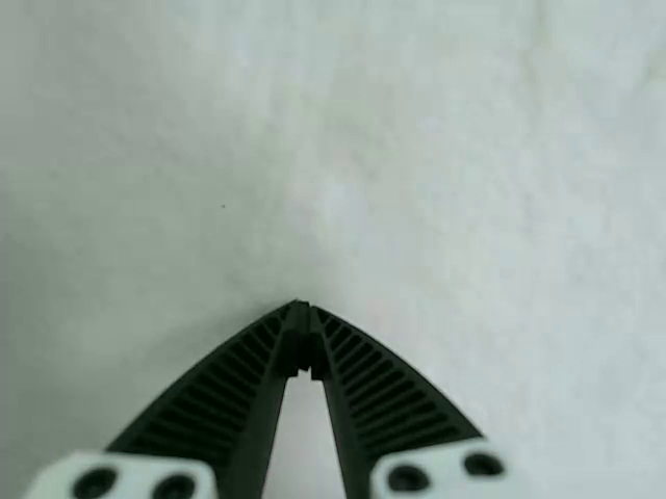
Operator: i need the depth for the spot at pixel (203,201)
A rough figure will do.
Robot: Looks like 12 centimeters.
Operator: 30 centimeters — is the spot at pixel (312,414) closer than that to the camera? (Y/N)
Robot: Y.
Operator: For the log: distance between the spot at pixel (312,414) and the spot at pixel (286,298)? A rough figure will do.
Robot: Somewhere around 3 centimeters.
